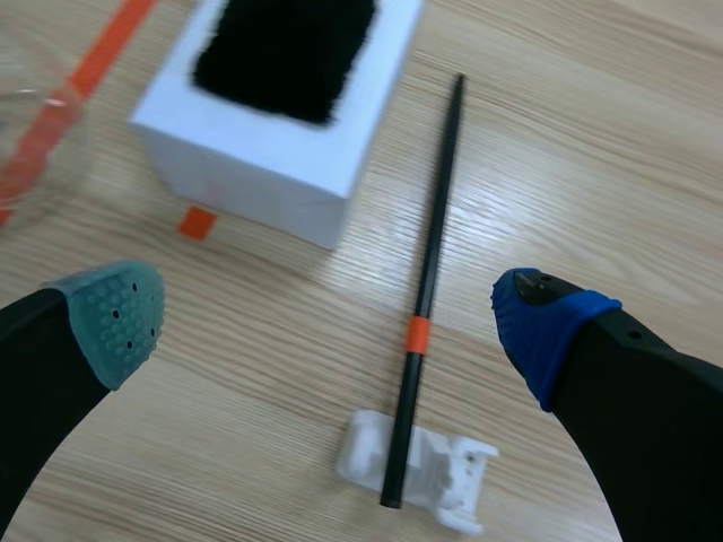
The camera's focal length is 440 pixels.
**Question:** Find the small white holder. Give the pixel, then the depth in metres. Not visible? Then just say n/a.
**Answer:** (446, 475), 0.226m

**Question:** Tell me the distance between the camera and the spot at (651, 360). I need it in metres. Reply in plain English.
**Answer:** Estimated at 0.069m.

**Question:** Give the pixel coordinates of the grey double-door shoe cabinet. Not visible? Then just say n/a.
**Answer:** n/a

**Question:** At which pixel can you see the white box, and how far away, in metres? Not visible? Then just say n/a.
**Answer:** (270, 169), 0.211m

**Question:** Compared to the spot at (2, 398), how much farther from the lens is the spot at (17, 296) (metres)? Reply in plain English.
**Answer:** 0.183m, approximately.

